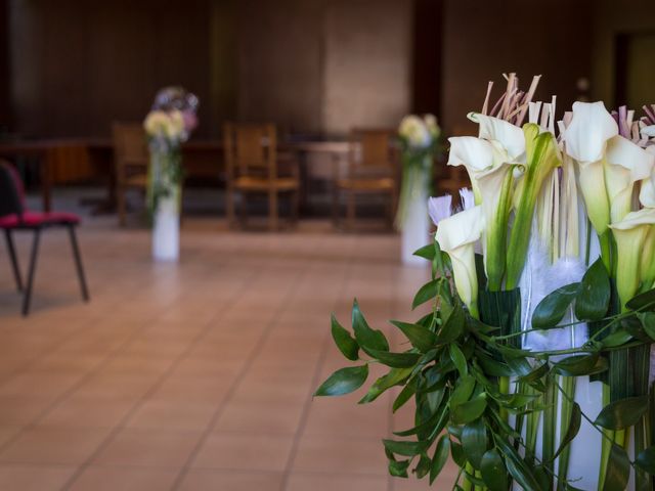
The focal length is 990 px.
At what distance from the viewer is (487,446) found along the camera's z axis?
103 centimetres

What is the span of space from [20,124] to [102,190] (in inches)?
64.9

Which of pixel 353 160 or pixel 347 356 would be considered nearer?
pixel 347 356

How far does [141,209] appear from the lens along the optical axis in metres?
11.0

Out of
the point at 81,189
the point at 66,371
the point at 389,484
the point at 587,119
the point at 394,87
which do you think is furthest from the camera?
the point at 81,189

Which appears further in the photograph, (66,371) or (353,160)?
(353,160)

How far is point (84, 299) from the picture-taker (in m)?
5.96

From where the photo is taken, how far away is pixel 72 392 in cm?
403

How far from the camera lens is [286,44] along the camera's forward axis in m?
11.3

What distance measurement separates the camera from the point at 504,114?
114 centimetres

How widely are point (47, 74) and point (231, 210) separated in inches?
216

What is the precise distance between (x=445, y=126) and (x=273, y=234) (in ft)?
12.3

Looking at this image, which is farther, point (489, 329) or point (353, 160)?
point (353, 160)

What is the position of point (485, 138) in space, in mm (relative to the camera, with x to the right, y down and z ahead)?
(172, -116, 1074)

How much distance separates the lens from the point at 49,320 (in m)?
5.39

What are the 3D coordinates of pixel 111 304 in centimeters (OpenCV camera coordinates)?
(-129, 35, 588)

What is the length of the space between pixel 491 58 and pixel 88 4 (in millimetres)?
5712

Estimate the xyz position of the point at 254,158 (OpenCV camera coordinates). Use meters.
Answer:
(-0.70, -0.83, 9.39)

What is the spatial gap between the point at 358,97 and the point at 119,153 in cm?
293

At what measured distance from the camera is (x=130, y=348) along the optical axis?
15.7 feet

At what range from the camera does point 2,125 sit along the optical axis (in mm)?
13484

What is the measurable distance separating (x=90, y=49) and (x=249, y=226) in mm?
5490

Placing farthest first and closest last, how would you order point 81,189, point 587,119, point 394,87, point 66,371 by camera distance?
point 81,189
point 394,87
point 66,371
point 587,119
